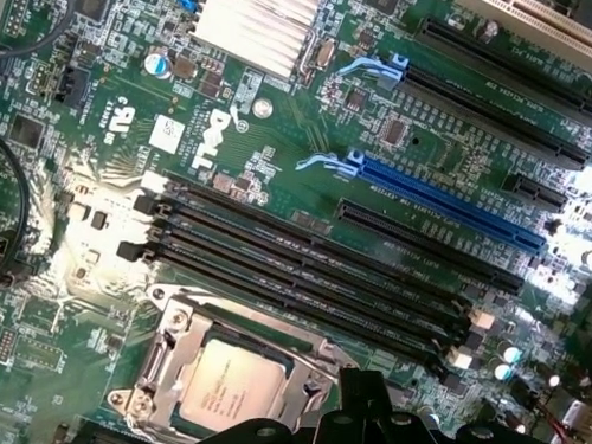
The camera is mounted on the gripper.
What distance is there between the spot at (554, 135) and the heatsink located at (255, 10) (mm)? Format: JSON
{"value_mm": 131}
What depth would a depth sensor at the camera report for the heatsink located at (255, 10) (mm)? Format: JSON
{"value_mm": 183}
I'd like the distance from the camera to the spot at (554, 135). Report lengths in mm. Format: JSON
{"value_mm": 188}
Say the depth of the spot at (323, 57). Report lengths in mm. Format: JSON
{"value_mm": 193}
Now find how far the spot at (370, 213) is from the spot at (452, 311). Report lengths in mm. Format: JSON
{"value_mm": 61}
Tell me the distance from the viewpoint to the spot at (370, 213). Report lengths in mm. Format: JSON
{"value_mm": 197}
